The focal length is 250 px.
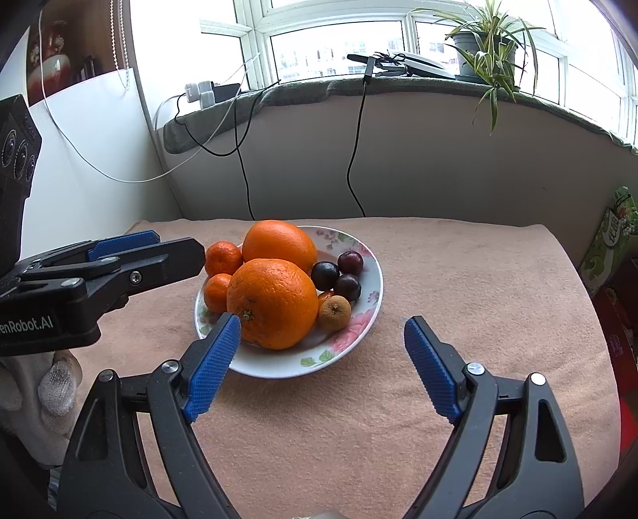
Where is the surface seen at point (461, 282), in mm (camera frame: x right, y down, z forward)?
(148, 31, 226)

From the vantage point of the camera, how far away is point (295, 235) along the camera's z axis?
0.741ft

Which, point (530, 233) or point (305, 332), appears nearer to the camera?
point (305, 332)

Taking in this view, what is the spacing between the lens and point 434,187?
416 millimetres

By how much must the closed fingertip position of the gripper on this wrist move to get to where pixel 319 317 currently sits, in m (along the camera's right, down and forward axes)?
(-0.002, 0.014, 0.056)

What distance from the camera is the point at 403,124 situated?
36.2 centimetres

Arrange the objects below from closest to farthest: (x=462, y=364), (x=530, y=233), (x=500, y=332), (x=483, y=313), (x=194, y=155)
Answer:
(x=462, y=364)
(x=500, y=332)
(x=483, y=313)
(x=530, y=233)
(x=194, y=155)

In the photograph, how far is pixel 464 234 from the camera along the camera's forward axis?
0.28 meters

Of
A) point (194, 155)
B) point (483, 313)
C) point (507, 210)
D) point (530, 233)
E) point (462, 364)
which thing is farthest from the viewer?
point (194, 155)

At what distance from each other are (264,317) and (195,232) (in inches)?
11.41

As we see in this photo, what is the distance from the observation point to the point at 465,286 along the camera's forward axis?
0.724 ft

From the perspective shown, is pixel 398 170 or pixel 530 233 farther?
pixel 398 170

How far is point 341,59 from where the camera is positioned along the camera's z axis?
92.0cm

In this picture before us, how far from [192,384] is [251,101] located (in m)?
0.47

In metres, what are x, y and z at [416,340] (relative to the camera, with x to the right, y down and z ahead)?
(0.042, 0.039, 0.098)

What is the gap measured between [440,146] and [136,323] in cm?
54.2

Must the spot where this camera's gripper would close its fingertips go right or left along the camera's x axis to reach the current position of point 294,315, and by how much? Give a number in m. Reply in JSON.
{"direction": "left", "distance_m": 0.019}

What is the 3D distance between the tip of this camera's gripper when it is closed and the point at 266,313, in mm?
52

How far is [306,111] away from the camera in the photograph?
0.38 meters

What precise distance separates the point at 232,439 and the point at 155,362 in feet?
0.41

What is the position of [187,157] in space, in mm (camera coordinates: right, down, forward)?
(-319, -226, 498)

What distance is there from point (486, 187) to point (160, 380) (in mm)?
524

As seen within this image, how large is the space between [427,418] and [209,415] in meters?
0.17

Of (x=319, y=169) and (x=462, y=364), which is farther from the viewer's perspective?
(x=319, y=169)

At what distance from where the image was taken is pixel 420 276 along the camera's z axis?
0.24m

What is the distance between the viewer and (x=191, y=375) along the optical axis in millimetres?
66

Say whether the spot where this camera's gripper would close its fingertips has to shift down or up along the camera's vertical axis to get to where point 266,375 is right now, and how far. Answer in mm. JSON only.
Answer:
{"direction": "down", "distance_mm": 49}
